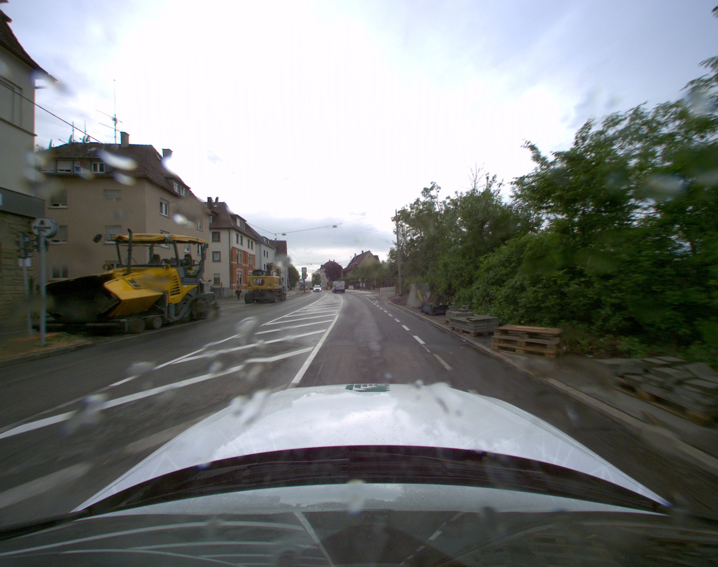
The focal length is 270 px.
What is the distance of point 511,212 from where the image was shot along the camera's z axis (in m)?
13.2

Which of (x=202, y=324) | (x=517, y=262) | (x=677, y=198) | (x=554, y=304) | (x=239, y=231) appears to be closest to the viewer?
(x=677, y=198)

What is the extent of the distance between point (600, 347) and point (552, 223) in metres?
3.77

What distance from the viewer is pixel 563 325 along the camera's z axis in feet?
19.6

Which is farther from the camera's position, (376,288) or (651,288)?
(376,288)

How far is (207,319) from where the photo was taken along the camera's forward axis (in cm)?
1302

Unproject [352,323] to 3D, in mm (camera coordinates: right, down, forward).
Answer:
(-455, 1587, 10464)

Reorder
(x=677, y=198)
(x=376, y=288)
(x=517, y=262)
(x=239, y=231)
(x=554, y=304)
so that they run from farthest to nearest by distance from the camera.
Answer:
(x=376, y=288), (x=239, y=231), (x=517, y=262), (x=554, y=304), (x=677, y=198)

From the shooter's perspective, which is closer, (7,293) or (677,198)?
(677,198)

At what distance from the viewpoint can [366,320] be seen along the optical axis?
11208 millimetres

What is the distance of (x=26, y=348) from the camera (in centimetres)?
640

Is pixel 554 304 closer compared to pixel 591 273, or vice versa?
pixel 591 273

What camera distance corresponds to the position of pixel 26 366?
5.34m

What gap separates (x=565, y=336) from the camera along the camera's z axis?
5465 millimetres

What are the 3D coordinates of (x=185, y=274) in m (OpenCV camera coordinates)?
(-7.89, -0.34, 11.84)

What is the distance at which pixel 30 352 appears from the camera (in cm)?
607

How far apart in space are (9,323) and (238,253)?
97.6 feet

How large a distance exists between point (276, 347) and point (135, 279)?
22.7 feet

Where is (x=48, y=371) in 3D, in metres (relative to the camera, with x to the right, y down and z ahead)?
(-5.96, 1.66, 5.08)

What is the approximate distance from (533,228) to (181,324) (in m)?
19.8

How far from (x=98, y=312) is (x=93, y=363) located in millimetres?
4072

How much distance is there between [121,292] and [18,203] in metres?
10.2

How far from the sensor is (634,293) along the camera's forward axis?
14.9 ft
